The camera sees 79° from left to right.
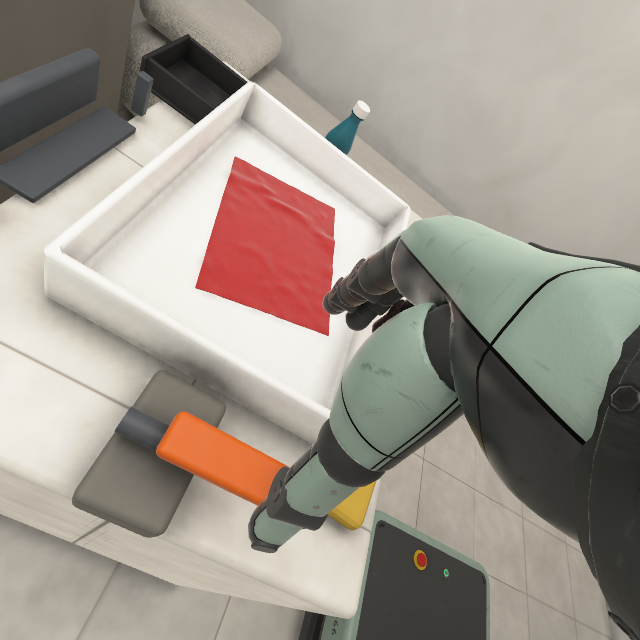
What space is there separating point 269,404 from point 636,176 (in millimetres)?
2124

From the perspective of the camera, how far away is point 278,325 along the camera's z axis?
1.723 feet

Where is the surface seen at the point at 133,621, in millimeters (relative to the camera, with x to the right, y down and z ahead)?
(-439, 709, 907)

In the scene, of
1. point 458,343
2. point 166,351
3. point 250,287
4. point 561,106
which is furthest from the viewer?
point 561,106

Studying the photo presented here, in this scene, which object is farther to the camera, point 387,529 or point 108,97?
point 108,97

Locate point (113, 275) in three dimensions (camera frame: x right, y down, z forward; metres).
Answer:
(-0.233, -0.050, 0.436)

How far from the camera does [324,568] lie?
0.421 m

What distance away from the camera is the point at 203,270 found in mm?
500

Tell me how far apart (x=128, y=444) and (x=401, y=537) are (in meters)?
0.985

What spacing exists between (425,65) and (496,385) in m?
1.997

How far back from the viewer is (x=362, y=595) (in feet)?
3.128

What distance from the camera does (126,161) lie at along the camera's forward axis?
1.748ft

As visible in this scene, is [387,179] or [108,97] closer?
[108,97]

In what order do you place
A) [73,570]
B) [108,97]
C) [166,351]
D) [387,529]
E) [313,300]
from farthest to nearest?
1. [108,97]
2. [387,529]
3. [73,570]
4. [313,300]
5. [166,351]

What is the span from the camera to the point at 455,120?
1.789 meters

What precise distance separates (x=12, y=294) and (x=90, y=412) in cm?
14.3

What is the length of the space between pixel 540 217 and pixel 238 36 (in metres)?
1.641

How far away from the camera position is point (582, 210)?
6.302ft

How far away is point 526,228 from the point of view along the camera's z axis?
6.786ft

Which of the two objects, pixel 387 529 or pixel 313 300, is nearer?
pixel 313 300

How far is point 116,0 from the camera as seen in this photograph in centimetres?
105.8

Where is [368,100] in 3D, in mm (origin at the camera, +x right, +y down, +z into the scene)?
(230, -1043, 1831)

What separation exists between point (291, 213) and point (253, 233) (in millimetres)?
96
